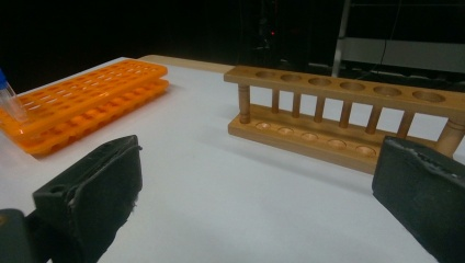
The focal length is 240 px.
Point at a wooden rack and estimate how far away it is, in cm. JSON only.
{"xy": [341, 143], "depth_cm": 27.0}
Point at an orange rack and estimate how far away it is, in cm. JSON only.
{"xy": [71, 106], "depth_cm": 32.6}
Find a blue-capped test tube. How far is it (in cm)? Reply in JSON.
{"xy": [18, 110], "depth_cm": 28.2}
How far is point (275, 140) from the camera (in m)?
0.290
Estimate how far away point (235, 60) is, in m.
1.664
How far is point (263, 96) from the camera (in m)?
0.410
